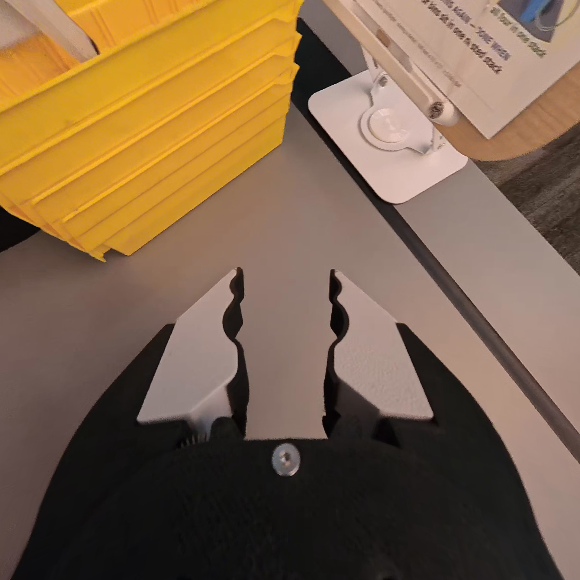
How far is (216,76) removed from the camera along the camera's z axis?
20.1 centimetres

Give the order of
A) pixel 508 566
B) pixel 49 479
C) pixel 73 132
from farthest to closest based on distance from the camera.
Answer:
pixel 49 479 → pixel 73 132 → pixel 508 566

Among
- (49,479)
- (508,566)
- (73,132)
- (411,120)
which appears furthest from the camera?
(411,120)

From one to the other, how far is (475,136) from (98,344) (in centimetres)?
42.9

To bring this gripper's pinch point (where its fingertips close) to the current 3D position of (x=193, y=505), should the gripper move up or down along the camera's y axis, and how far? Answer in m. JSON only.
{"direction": "down", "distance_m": 0.052}

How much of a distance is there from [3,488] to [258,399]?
256 mm

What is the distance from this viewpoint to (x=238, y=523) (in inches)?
1.65

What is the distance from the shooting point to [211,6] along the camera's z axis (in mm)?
163

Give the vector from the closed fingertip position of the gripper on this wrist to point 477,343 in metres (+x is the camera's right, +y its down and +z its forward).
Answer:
(0.234, 0.080, 0.148)

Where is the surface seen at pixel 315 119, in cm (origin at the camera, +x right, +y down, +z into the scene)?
(3.9, -26.5, 37.8)

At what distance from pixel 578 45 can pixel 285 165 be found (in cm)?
27.6

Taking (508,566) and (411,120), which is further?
(411,120)

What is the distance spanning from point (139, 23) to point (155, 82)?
0.114 m

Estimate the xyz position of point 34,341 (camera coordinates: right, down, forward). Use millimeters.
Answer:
(-287, 57, 273)

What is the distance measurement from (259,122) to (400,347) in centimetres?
29.8

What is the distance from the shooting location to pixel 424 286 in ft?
1.039

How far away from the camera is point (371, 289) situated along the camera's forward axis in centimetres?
31.2

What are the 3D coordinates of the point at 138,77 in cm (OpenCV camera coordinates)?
(-10.2, -14.2, 16.3)

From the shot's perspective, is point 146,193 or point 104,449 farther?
point 146,193

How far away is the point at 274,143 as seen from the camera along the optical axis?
337 millimetres

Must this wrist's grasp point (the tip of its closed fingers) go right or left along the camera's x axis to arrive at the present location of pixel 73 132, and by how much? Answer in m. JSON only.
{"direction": "left", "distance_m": 0.139}

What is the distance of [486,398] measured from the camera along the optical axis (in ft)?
0.934

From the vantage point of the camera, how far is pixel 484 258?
331 mm

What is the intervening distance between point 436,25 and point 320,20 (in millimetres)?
360

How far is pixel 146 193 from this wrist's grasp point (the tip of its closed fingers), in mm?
189

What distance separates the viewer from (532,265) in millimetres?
333

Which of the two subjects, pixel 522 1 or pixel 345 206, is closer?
pixel 522 1
